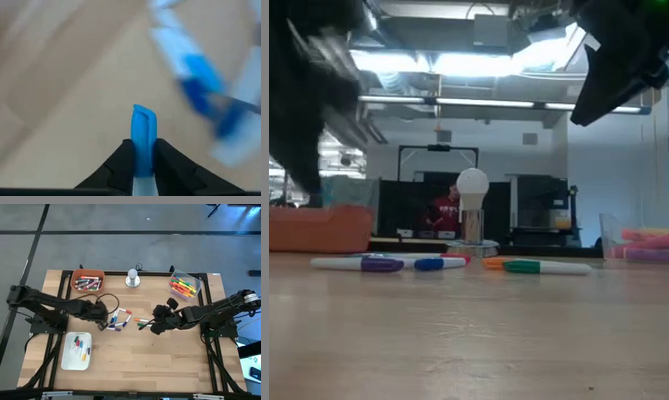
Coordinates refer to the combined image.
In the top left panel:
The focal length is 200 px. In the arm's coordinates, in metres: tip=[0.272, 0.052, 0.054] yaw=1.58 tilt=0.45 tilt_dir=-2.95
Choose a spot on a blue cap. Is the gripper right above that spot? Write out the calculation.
Blue cap: at (144, 154)
Spot straight below the gripper: (137, 142)
Gap right in the picture ≈ 0.003 m
Gap up in the picture ≈ -0.002 m
Picture right, in the arm's axes = (cos(yaw), sin(yaw)) = (cos(1.58), sin(1.58)) = (-0.009, 1.000)
Picture up, in the arm's axes = (-sin(yaw), cos(yaw)) = (-1.000, -0.009)
Move = gap right · picture right + gap up · picture up = 0.003 · (-0.009, 1.000) + (-0.002) · (-1.000, -0.009) = (0.002, 0.003) m
Target = tip + move = (0.272, 0.052) + (0.002, 0.003) = (0.274, 0.055) m
Length of the move = √(0.002² + 0.003²) = 0.004 m
Lined up (within 0.02 m)? 0.004 < 0.02, so yes
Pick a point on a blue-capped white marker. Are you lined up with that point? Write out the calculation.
Blue-capped white marker: at (144, 123)
Spot straight below the gripper: (137, 142)
Gap right in the picture ≈ 0.003 m
Gap up in the picture ≈ 0.013 m
Picture right, in the arm's axes = (cos(yaw), sin(yaw)) = (cos(1.58), sin(1.58)) = (-0.009, 1.000)
Picture up, in the arm's axes = (-sin(yaw), cos(yaw)) = (-1.000, -0.009)
Move = gap right · picture right + gap up · picture up = 0.003 · (-0.009, 1.000) + 0.013 · (-1.000, -0.009) = (-0.013, 0.003) m
Target = tip + move = (0.272, 0.052) + (-0.013, 0.003) = (0.259, 0.055) m
Length of the move = √((-0.013)² + 0.003²) = 0.013 m
Lined up (within 0.02 m)? 0.013 < 0.02, so yes
